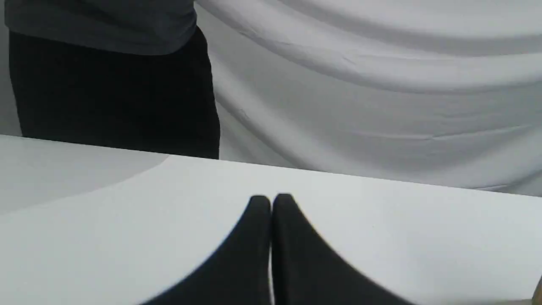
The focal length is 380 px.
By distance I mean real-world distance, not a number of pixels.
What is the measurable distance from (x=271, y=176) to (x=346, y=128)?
1.964 feet

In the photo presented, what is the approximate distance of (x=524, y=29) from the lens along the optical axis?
1.000 metres

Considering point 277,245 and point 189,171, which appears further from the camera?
point 189,171

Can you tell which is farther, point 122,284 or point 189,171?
point 189,171

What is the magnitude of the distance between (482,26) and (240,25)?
655mm

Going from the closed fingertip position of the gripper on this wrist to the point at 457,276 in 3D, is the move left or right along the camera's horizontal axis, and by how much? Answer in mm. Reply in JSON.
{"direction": "right", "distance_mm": 225}

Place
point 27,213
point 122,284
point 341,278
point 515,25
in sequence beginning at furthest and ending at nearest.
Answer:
point 515,25
point 27,213
point 122,284
point 341,278

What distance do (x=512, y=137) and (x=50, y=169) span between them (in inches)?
49.01

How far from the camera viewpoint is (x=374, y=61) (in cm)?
108.5

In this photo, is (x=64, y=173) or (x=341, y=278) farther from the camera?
(x=64, y=173)

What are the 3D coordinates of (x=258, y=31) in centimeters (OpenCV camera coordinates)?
(-2.5, -29.0, 112.2)

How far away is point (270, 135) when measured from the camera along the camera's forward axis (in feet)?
4.115

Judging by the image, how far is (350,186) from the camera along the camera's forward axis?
65.6 centimetres

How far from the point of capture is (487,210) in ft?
2.030

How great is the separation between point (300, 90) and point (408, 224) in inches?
26.67

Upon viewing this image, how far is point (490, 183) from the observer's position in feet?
4.224

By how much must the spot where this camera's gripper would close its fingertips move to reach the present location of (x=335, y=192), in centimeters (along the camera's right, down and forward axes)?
(11.3, 7.3, 51.0)

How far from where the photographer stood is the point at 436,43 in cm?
103.8

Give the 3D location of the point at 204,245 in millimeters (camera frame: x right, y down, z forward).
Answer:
(-79, 146, 484)

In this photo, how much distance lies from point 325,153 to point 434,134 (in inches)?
13.41

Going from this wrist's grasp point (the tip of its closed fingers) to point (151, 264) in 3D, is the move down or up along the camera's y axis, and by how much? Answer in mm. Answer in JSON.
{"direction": "down", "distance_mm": 126}

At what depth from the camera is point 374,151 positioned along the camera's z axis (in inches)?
48.96

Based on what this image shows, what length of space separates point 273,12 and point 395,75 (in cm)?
39.1

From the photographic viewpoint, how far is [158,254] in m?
0.462

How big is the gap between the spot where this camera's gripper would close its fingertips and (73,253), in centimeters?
41.7

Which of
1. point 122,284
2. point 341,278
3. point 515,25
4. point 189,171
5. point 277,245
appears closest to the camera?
point 341,278

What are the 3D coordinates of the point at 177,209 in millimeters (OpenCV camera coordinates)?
(-129, 113, 551)
